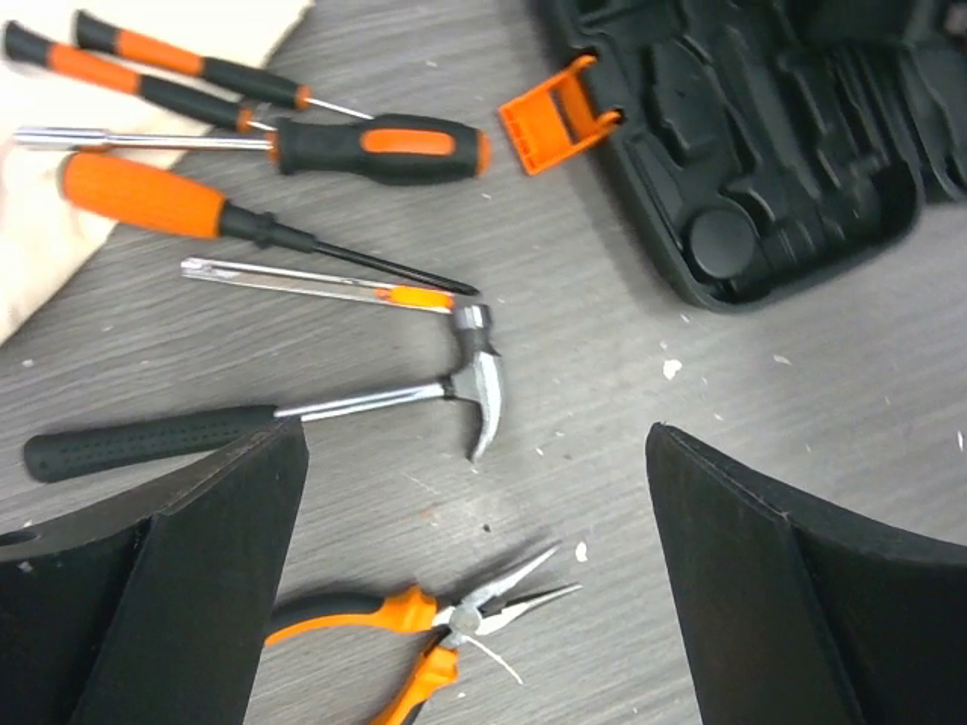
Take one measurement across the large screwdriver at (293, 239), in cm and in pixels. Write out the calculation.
Real span ~ 18.5 cm
Endpoints: (61, 172), (476, 293)
Apparent span = sqrt((476 - 61)**2 + (293 - 172)**2) = 432 px
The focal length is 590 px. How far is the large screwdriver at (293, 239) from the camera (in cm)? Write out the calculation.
Distance = focal length * real span / apparent span = 590 * 18.5 / 432 = 25.3 cm
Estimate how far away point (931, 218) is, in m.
0.339
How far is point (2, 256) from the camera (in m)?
0.236
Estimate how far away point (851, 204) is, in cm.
30.8
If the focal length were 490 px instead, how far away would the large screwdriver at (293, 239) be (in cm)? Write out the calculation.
Distance = focal length * real span / apparent span = 490 * 18.5 / 432 = 21.0 cm
